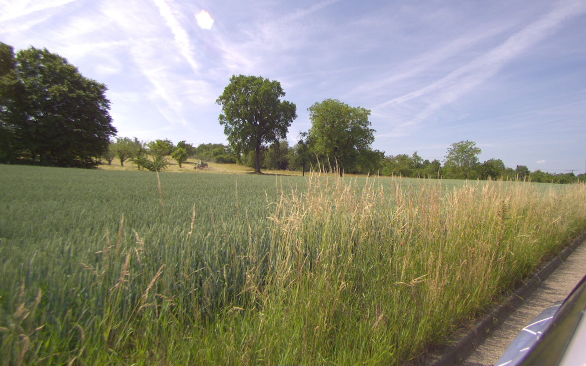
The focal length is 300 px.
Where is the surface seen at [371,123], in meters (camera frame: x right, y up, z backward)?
(15.87, 10.41, -58.05)

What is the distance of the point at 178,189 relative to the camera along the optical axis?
9482 millimetres

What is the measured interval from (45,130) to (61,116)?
316cm

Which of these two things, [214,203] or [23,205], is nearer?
[23,205]

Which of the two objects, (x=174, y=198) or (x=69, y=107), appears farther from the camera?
(x=69, y=107)

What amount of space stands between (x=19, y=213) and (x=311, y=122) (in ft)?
194

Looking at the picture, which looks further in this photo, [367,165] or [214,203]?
[367,165]

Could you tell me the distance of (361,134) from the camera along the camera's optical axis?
61931 millimetres

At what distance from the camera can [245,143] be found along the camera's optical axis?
61.9m

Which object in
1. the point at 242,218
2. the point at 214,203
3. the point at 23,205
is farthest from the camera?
the point at 214,203

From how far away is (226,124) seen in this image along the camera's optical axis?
208ft

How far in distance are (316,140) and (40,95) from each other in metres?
41.3

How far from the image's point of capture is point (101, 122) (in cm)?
3499

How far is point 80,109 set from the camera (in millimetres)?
32643

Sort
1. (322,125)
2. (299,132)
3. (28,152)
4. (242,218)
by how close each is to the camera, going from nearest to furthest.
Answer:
1. (242,218)
2. (28,152)
3. (322,125)
4. (299,132)

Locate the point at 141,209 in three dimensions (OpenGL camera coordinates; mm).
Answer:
(-2458, -479, -5054)

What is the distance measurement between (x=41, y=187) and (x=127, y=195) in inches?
91.9

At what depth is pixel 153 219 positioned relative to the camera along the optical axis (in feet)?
13.6

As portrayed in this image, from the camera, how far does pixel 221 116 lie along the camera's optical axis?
6330 cm

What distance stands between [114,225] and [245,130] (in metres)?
60.8

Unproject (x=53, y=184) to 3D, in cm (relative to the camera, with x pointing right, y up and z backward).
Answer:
(-636, -13, -819)

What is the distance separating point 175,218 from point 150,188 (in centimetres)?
523

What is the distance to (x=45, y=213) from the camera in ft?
12.9
